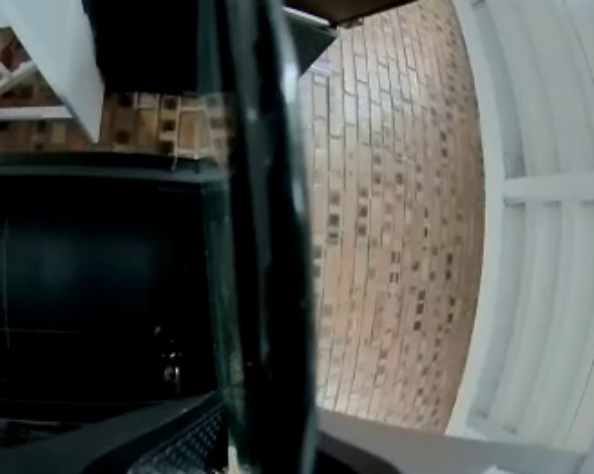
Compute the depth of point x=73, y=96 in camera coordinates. Approximately 0.377 meters
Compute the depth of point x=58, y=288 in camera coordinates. Approximately 0.462 meters
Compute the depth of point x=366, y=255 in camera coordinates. Approximately 1.006 meters
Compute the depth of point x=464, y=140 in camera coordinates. Approximately 1.339 meters
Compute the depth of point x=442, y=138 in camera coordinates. Approximately 1.243 meters
